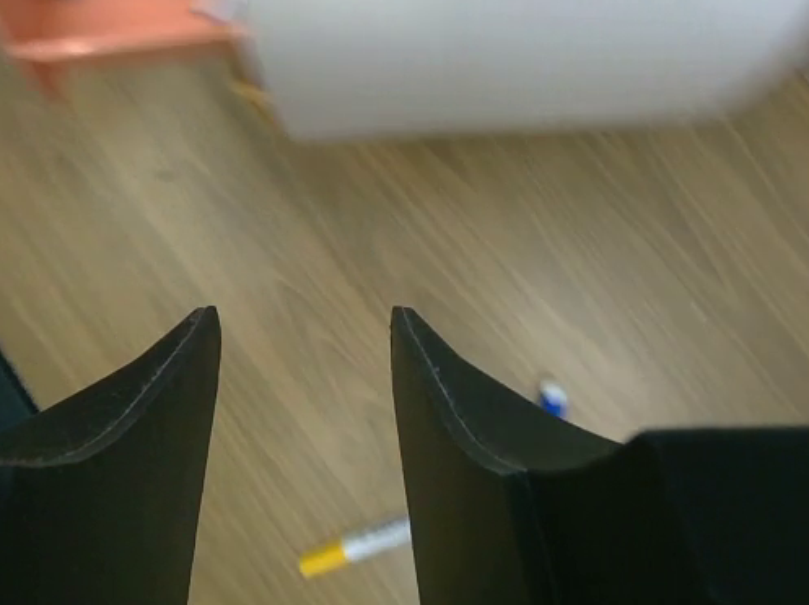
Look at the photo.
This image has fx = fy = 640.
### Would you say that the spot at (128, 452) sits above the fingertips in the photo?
no

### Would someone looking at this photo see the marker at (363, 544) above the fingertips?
no

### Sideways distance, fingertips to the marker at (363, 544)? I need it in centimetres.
2.7cm to the right

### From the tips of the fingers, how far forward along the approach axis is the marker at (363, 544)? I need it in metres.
0.026m

